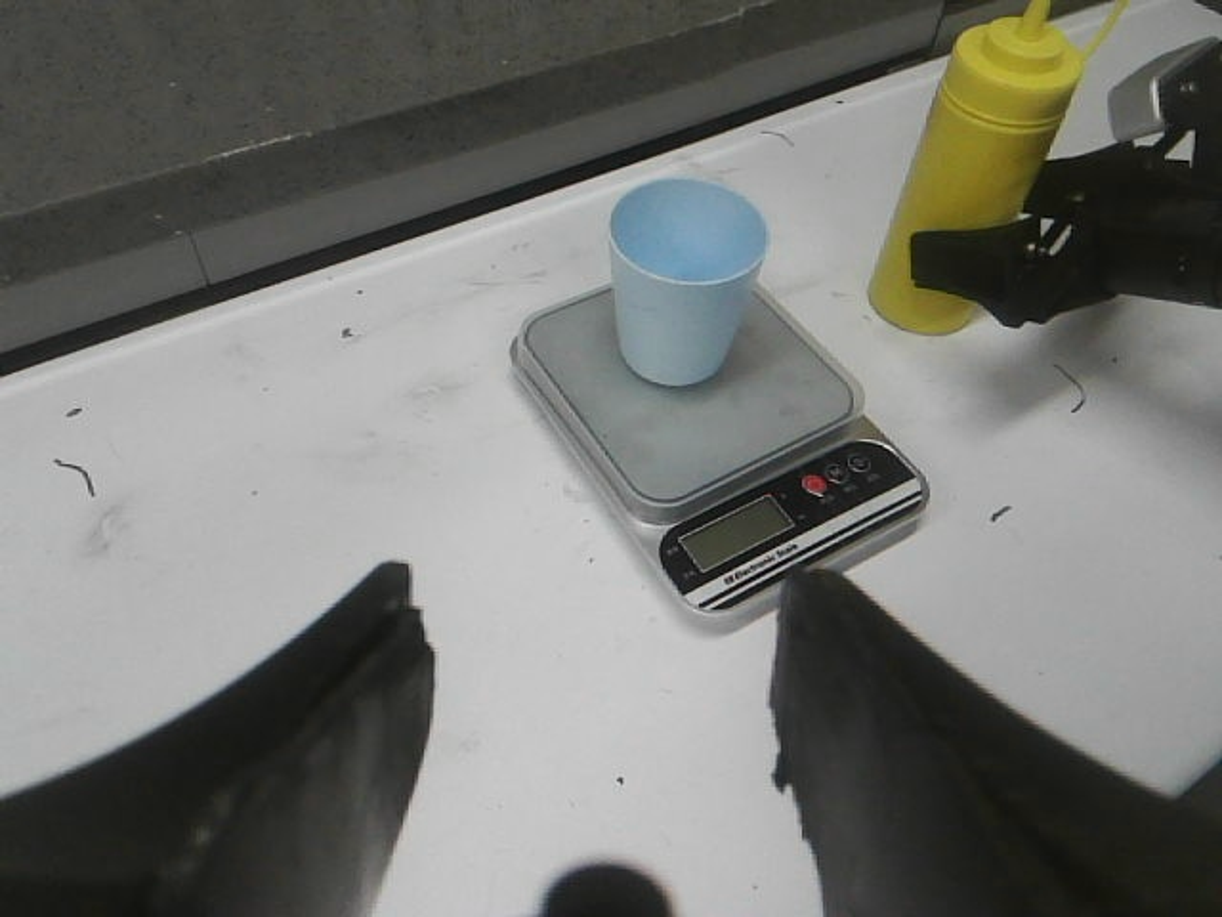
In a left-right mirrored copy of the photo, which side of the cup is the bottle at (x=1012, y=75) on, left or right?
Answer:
Left.
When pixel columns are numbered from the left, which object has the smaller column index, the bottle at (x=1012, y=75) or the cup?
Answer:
The cup.
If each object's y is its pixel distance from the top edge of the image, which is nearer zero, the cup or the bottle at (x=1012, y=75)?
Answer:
The bottle.
